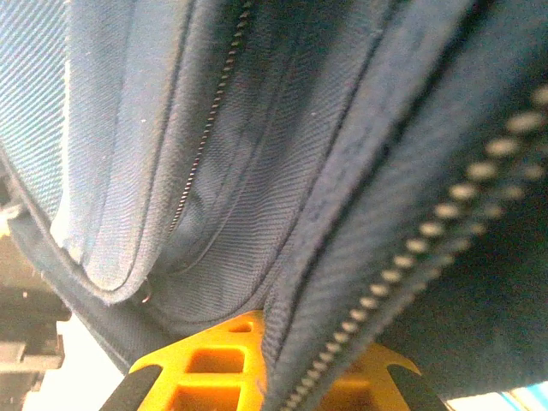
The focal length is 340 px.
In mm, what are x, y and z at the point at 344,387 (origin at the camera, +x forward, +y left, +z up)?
(59, -12, -33)

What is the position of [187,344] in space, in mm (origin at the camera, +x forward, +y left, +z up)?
(71, 19, -30)

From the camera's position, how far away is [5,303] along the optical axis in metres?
0.191

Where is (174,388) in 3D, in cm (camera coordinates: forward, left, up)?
(5.7, 1.7, -3.2)

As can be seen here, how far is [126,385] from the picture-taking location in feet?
0.188

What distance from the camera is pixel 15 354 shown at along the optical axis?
0.179 meters

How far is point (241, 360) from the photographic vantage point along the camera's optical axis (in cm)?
7.1

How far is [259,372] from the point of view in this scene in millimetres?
61

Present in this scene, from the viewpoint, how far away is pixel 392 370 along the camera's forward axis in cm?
6.2

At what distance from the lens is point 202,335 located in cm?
7.6

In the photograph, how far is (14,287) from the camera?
0.194 metres

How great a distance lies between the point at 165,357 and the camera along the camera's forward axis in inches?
2.61
